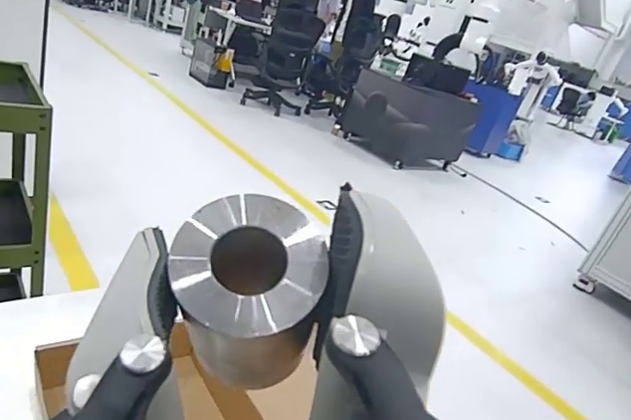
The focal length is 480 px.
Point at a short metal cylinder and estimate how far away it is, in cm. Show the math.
Pixel: (249, 260)
Edge pixels: (168, 266), (315, 310)
Size in pixels = sqrt((315 - 168)^2 + (310 - 266)^2) = 153 px
True size: about 3.6 cm
Distance = focal length * true size / size in pixels = 480 * 3.6 / 153 = 11.3 cm
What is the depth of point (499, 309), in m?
2.103
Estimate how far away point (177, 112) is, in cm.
348.6
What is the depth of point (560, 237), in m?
3.076
